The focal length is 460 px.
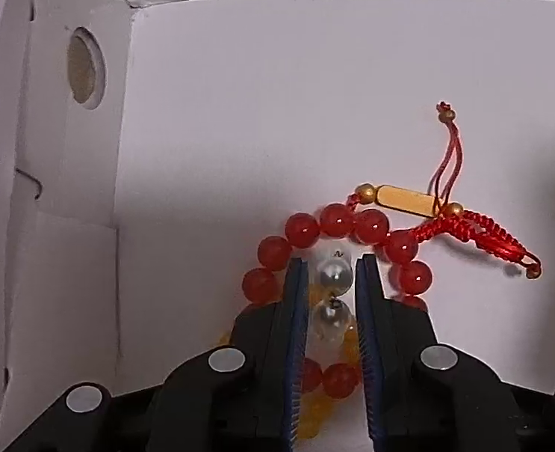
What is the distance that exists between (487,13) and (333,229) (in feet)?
0.46

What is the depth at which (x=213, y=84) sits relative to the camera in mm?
203

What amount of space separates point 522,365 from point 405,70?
146mm

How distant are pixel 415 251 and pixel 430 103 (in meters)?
0.07

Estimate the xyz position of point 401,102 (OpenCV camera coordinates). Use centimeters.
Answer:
(5.5, -5.5, 19.7)

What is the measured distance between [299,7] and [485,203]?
0.421ft

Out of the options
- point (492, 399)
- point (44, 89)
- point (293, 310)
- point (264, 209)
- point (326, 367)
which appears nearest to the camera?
point (492, 399)

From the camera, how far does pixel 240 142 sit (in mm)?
198

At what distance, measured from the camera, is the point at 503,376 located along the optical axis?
0.18m

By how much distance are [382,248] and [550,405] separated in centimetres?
12.0

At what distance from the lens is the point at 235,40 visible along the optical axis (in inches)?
8.08

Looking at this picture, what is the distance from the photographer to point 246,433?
68 mm

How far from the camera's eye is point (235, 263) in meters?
0.19

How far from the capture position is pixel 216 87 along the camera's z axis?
0.20 metres

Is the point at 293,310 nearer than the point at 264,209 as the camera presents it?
Yes

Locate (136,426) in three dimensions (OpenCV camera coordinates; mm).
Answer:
(-24, 34, 71)

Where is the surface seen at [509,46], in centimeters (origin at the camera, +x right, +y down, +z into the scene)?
(11.6, -8.8, 19.8)

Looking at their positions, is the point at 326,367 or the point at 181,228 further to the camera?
the point at 181,228

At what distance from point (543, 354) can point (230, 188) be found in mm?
158

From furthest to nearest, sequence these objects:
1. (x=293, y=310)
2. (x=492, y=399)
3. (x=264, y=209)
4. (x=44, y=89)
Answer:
(x=264, y=209)
(x=44, y=89)
(x=293, y=310)
(x=492, y=399)

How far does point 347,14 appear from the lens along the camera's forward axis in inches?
8.03

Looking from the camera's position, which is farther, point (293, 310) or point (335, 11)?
point (335, 11)

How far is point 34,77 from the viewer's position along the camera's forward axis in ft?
0.42
